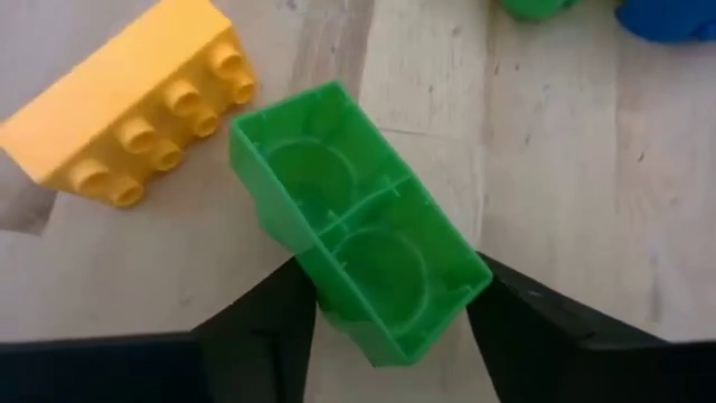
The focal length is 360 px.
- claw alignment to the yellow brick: left 7 centimetres, up 4 centimetres
